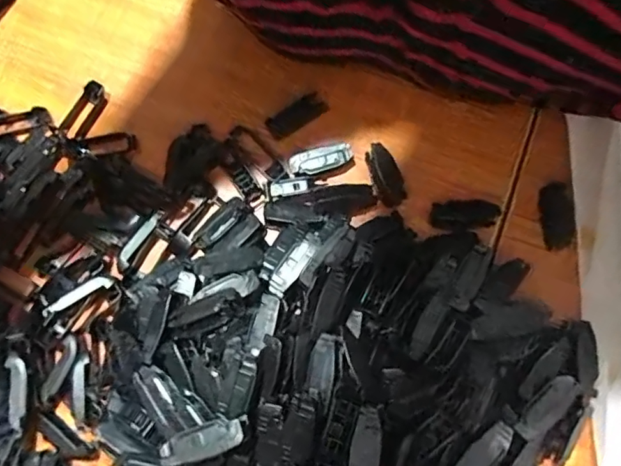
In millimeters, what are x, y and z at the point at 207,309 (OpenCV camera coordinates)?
(-67, 49, 312)

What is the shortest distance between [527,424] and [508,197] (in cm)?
16.2

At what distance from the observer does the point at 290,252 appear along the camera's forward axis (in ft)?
1.110

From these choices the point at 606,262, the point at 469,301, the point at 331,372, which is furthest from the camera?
the point at 606,262

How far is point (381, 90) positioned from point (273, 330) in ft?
0.727

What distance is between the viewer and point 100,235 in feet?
1.217

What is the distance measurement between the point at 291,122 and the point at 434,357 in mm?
205

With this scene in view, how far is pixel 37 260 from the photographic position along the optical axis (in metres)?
0.376

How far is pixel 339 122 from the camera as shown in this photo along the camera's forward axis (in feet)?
1.294

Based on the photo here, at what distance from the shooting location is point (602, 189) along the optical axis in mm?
374

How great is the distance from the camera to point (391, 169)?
0.379 metres

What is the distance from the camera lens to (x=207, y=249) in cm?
36.5

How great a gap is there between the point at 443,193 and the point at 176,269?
8.26 inches

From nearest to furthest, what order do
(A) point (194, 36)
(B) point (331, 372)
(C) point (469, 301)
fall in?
(B) point (331, 372)
(C) point (469, 301)
(A) point (194, 36)

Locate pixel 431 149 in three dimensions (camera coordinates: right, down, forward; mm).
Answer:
(96, -67, 392)

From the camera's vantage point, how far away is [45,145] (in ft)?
1.268

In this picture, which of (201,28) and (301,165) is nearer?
(301,165)

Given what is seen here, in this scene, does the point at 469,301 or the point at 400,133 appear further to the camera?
the point at 400,133

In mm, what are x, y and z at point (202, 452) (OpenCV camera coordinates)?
(-60, 121, 268)

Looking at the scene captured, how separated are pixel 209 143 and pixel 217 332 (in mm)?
155

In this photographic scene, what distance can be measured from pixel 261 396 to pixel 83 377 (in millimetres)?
143

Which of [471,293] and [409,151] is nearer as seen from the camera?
[471,293]

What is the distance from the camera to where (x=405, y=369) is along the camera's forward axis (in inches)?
12.07
